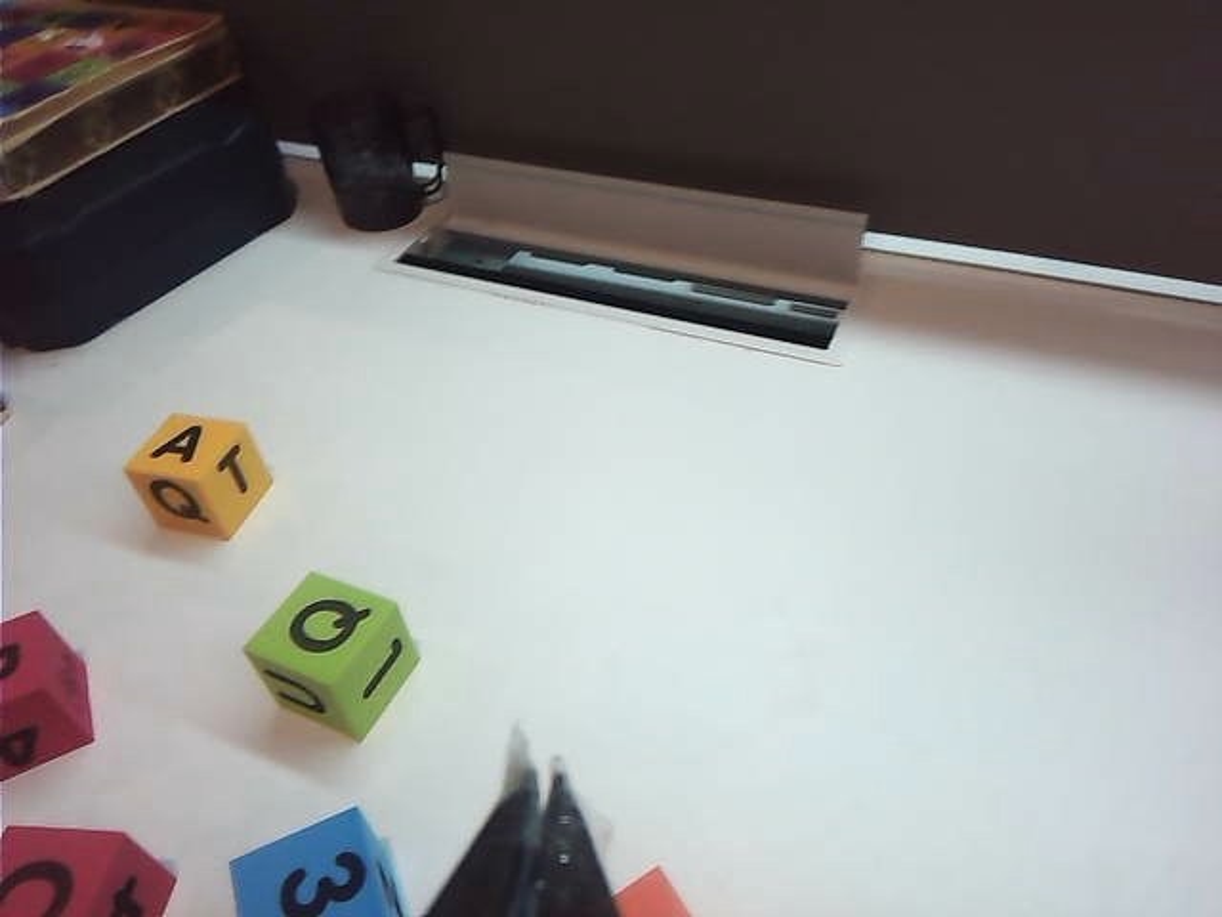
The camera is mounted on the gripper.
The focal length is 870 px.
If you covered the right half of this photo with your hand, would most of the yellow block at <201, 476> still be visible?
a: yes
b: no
a: yes
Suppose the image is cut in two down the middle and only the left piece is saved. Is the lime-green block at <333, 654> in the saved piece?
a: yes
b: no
a: yes
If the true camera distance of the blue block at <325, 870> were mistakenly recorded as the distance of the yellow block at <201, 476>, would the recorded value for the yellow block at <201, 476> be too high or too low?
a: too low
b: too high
a: too low
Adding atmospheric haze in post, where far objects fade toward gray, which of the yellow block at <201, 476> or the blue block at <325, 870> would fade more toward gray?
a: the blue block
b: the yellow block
b: the yellow block
